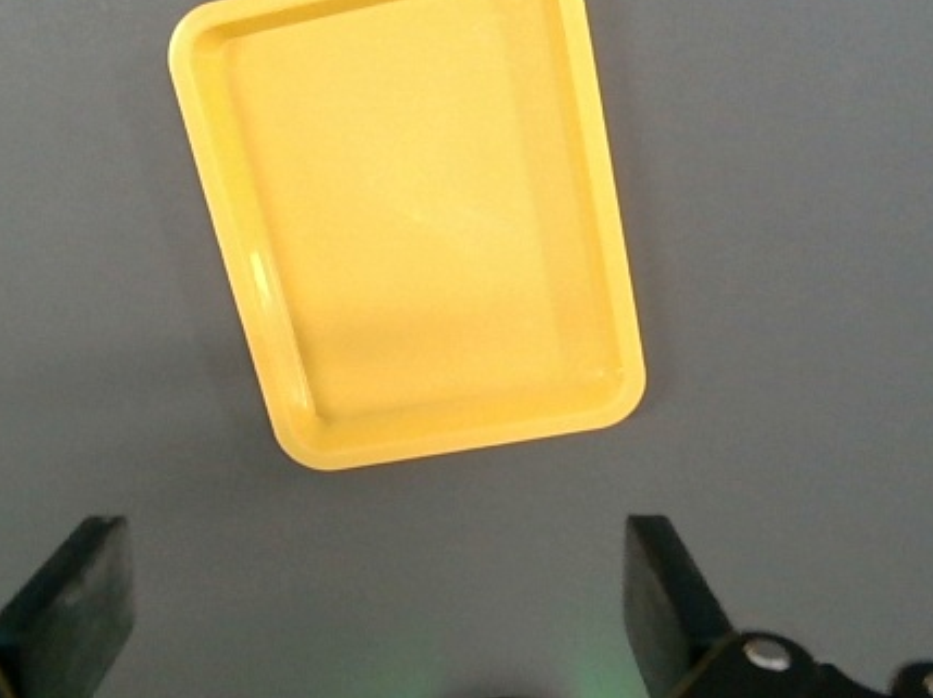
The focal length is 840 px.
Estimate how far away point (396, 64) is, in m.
0.556
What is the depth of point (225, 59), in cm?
56.3
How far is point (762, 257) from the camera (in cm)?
57.1
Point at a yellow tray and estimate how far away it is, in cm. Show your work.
Location: (394, 120)
Edge pixels: (220, 247), (610, 169)
Apparent span = √((610 - 220)² + (247 - 169)²) = 398 px
True span ≈ 26.5 cm
Distance = focal length · true span / apparent span = 840 · 26.5 / 398 = 55.9 cm
